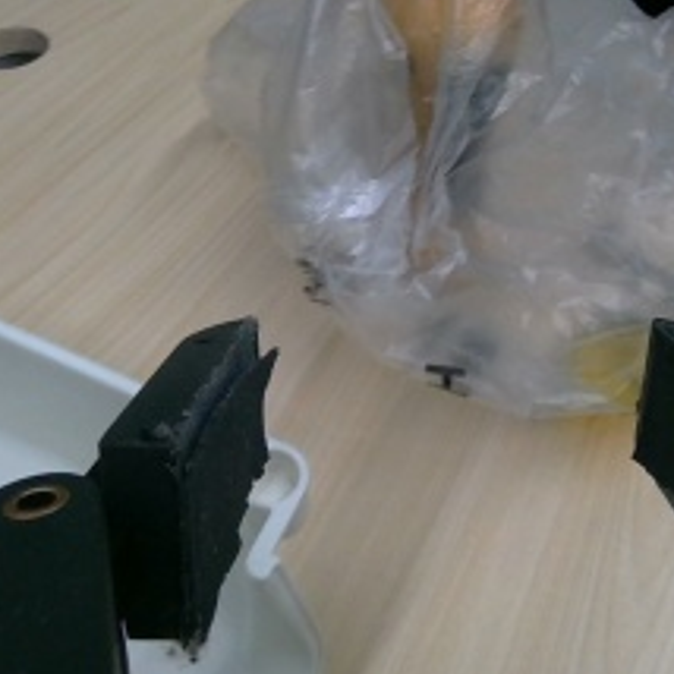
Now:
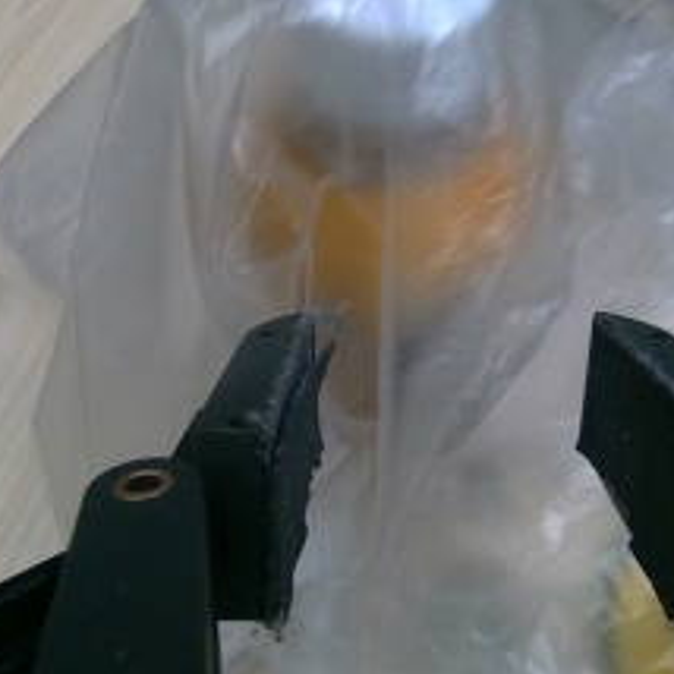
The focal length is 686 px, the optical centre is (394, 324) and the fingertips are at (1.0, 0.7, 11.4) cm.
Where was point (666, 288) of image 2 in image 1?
[634, 185]
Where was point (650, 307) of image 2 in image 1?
[622, 195]
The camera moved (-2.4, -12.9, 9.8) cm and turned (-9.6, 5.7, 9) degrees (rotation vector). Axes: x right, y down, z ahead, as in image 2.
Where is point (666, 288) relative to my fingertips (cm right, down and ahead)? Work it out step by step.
Match in image 1: (634, 185)
Lens distortion: small
Corrected for the turn = (634, 185) rotated by (9.6, -5.7, -9) degrees = (536, 34)
Parallax in y = 34 - 288 = -254 px
Pixels from centre = 34 - 324 = -290 px
Depth = (focal length × move down - pixels from centre × move ahead) / parallax = (686 × (-12.9) - (-290) × 9.8) / (-254) = (-8849.4 - (-2842)) / (-254) = -6007.4 / (-254) = 23.7 cm
Right of the camera = (x - centre x) × depth / focal length = (666 - 394) × 23.7 / 686 = 9.4 cm
Down from the camera = (y - centre y) × depth / focal length = (288 - 324) × 23.7 / 686 = -1.2 cm
From the fingertips = (right, down, depth) - fingertips = (9.4, -1.2, 23.7) - (1.0, 0.7, 11.4) = (8.4, -1.9, 12.3) cm
Between the fingers? no
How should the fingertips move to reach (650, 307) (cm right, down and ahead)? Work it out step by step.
Match in image 1: (622, 195)
Lens distortion: small
Corrected for the turn = (622, 195) rotated by (9.6, -5.7, -9) degrees = (526, 46)
Parallax in y = 46 - 307 = -261 px
Pixels from centre = 46 - 324 = -278 px
Depth = (focal length × move down - pixels from centre × move ahead) / parallax = (686 × (-12.9) - (-278) × 9.8) / (-261) = (-8849.4 - (-2724.4)) / (-261) = -6125 / (-261) = 23.5 cm
Right of the camera = (x - centre x) × depth / focal length = (650 - 394) × 23.5 / 686 = 8.8 cm
Down from the camera = (y - centre y) × depth / focal length = (307 - 324) × 23.5 / 686 = -0.6 cm
From the fingertips = (right, down, depth) - fingertips = (8.8, -0.6, 23.5) - (1.0, 0.7, 11.4) = (7.8, -1.3, 12.1) cm
Between the fingers? no
